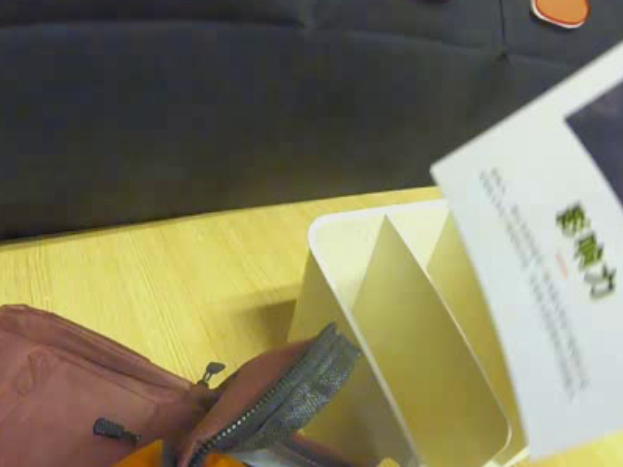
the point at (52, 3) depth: 13.2 inches
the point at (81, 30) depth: 14.6 inches
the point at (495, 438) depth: 13.0 inches
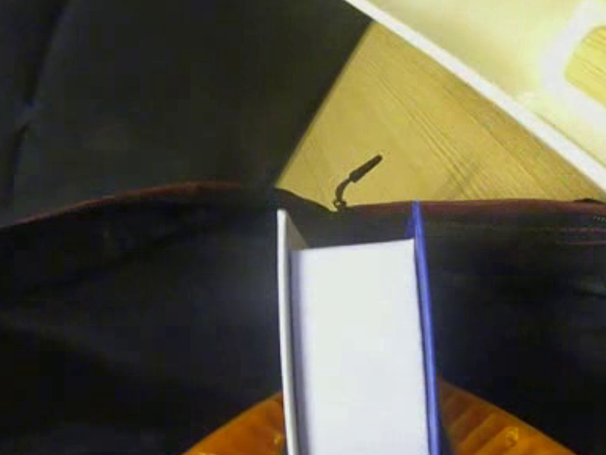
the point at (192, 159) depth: 21.0 inches
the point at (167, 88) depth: 17.8 inches
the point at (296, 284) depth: 5.2 inches
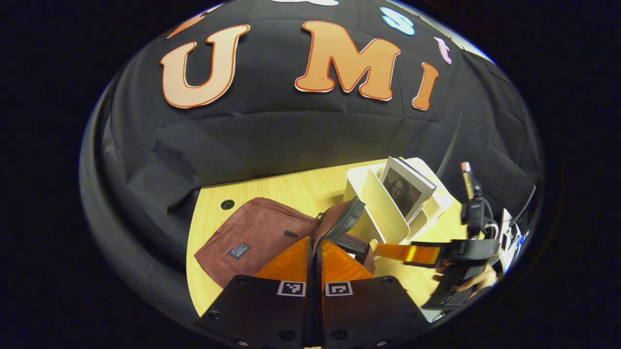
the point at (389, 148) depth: 27.9 inches
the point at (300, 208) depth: 20.0 inches
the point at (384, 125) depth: 22.4 inches
